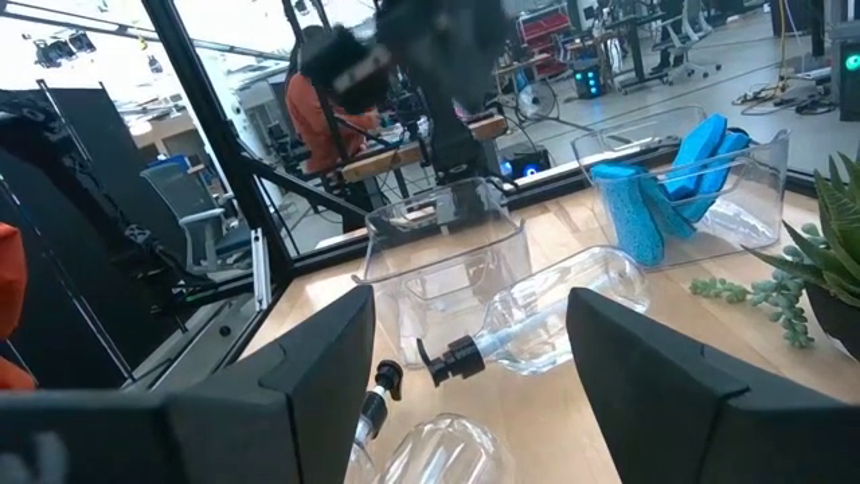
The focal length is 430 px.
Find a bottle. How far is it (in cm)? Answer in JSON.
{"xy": [520, 340], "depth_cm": 35.4}
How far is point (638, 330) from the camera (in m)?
0.080
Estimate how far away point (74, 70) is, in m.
3.343
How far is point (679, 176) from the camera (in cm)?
47.4
